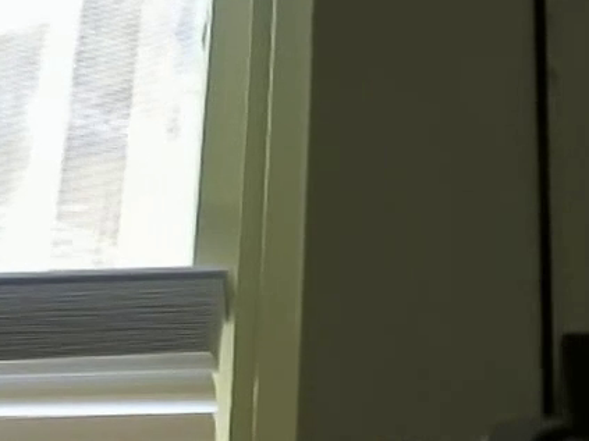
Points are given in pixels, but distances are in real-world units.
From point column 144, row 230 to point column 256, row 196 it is 9 cm.
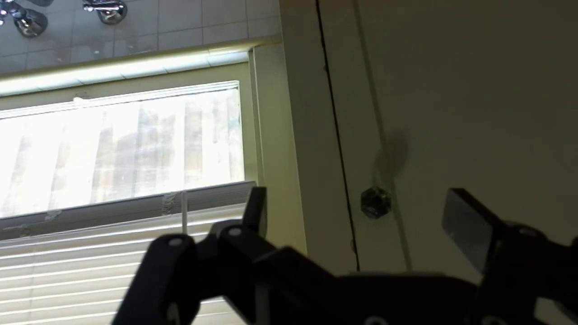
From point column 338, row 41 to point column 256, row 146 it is 36 cm.
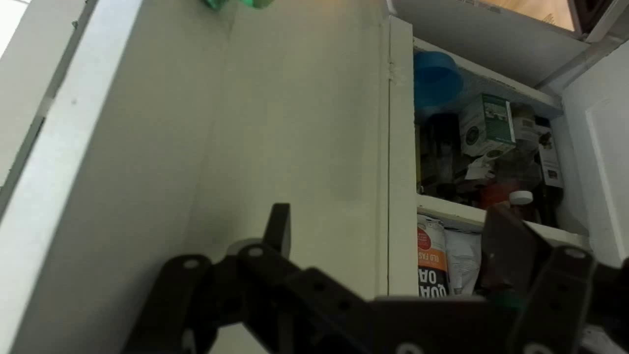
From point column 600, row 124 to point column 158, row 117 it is 80 cm.
